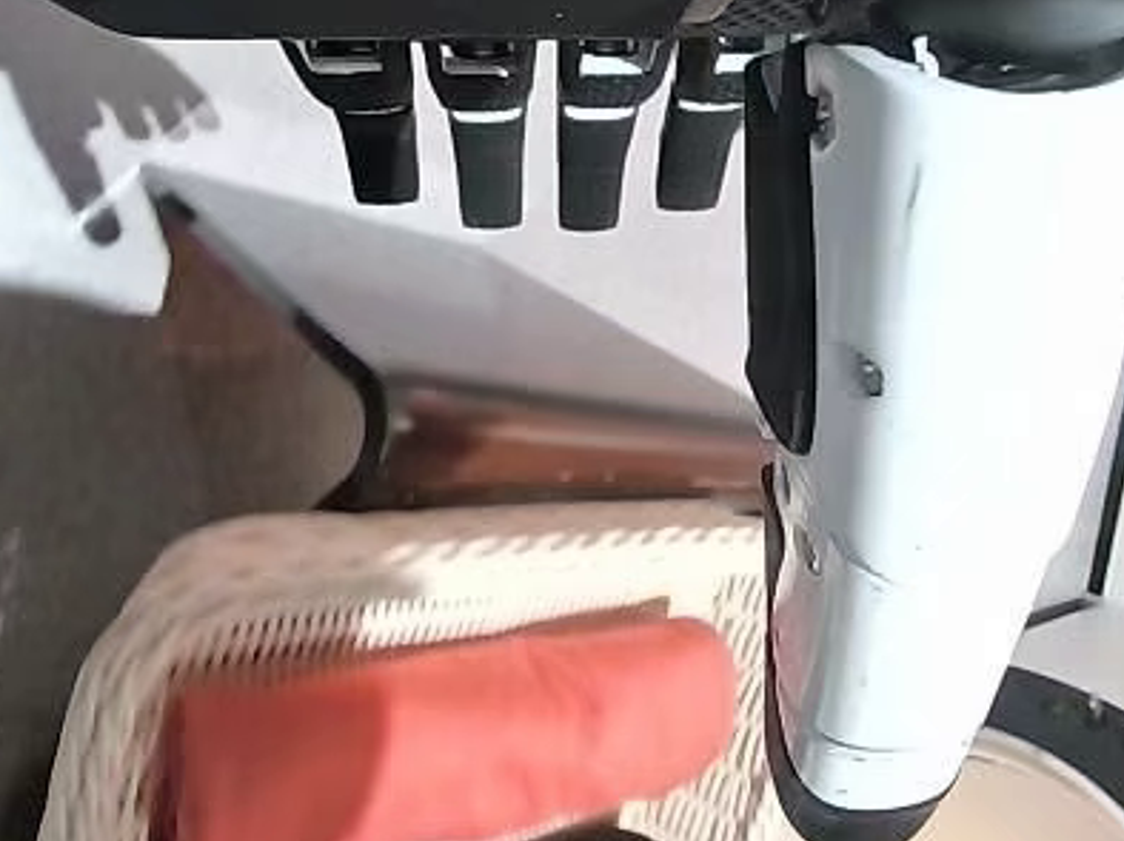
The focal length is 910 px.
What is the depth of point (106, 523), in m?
0.562
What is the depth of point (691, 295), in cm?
88.3
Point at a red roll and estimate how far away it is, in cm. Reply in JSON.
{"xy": [446, 759], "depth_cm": 28.8}
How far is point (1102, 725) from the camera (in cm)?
57.3
